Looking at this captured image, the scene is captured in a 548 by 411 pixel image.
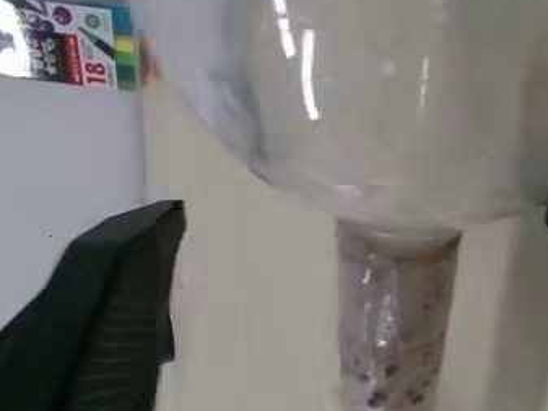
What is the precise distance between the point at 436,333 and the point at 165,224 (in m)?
0.04

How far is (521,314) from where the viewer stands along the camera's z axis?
116mm

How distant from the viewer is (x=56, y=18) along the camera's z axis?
1.401ft

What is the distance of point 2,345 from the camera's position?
6.7cm

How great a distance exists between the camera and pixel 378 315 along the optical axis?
0.09 m

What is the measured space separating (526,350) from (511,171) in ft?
0.15

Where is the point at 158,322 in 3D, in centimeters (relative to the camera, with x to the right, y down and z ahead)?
(-1.6, 1.7, 9.3)

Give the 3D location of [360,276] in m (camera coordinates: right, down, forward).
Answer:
(0.013, 0.010, 0.093)

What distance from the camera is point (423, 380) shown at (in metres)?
0.10

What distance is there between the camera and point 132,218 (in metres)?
0.09

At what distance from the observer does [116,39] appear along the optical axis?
0.43m

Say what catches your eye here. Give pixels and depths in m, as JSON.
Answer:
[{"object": "marker pack", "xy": [10, 28], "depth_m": 0.439}]

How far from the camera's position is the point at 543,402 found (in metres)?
0.11

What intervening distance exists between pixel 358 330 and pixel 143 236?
0.119 feet
